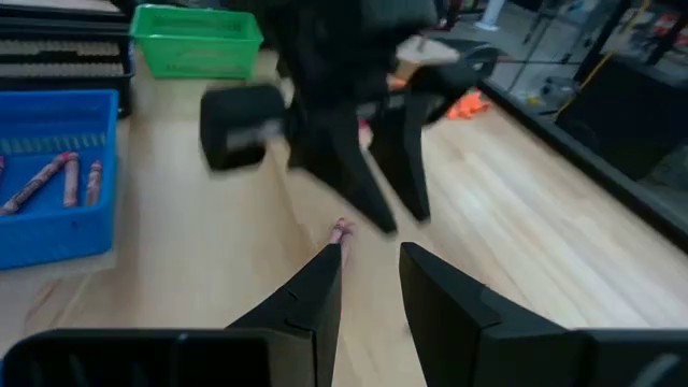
Do the jaws appear to the left of the maroon crayon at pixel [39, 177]?
no

On which side of the gripper's jaws does the blue tray at pixel [56, 123] appear in the photo, left or right?
left

